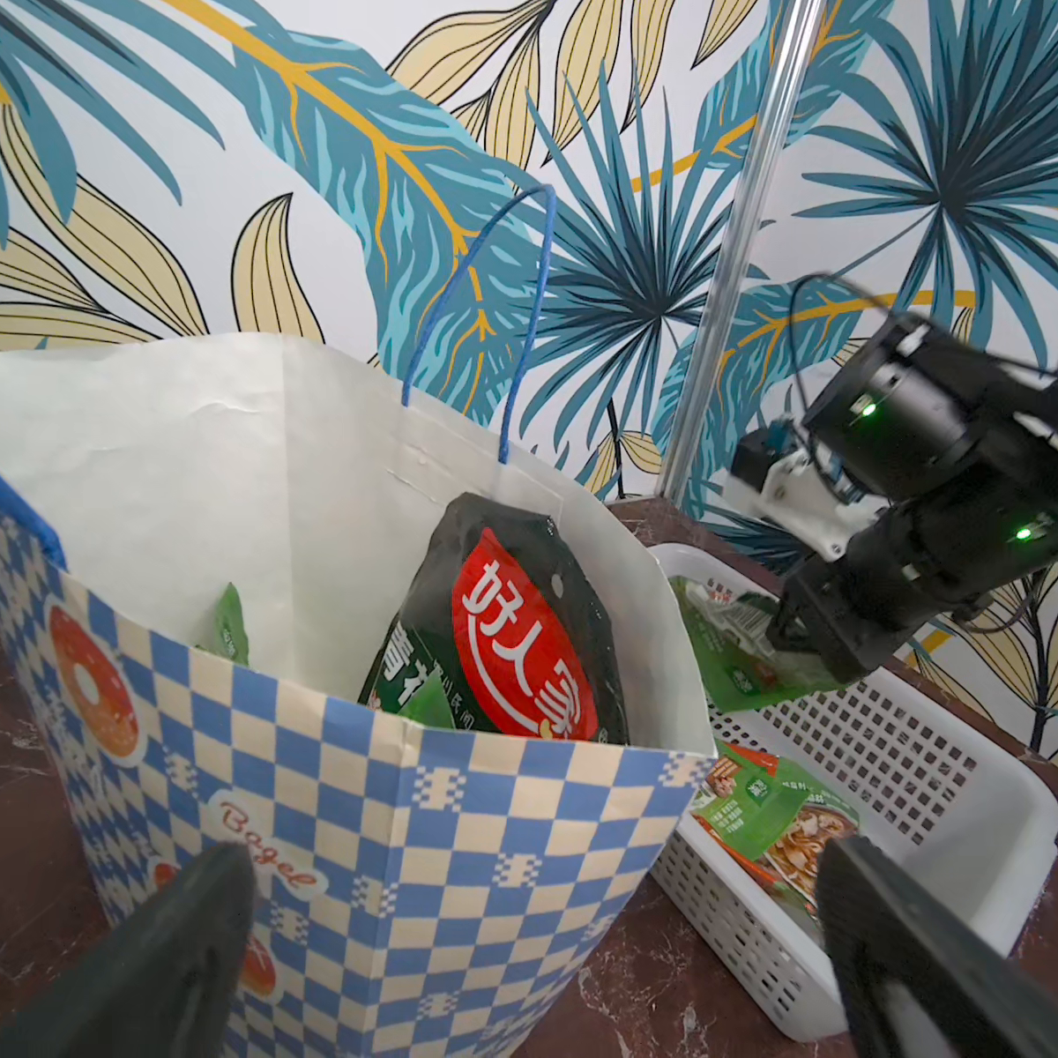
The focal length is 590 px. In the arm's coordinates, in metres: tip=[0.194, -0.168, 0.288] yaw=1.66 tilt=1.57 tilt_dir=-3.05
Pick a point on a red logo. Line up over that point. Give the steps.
Red logo: at (515, 630)
Going straight down, the gripper lands: below the picture
Gap right in the picture ≈ 0.004 m
Gap up in the picture ≈ 0.142 m
Picture right, in the arm's axes = (cos(yaw), sin(yaw)) = (cos(1.66), sin(1.66)) = (-0.089, 0.996)
Picture up, in the arm's axes = (-sin(yaw), cos(yaw)) = (-0.996, -0.089)
Move = gap right · picture right + gap up · picture up = 0.004 · (-0.089, 0.996) + 0.142 · (-0.996, -0.089) = (-0.142, -0.009) m
Goal = tip + move = (0.194, -0.168) + (-0.142, -0.009) = (0.052, -0.177) m
Length of the move = √((-0.142)² + (-0.009)²) = 0.142 m
Lined up already (within 0.02 m)? 0.142 ≥ 0.02, so no
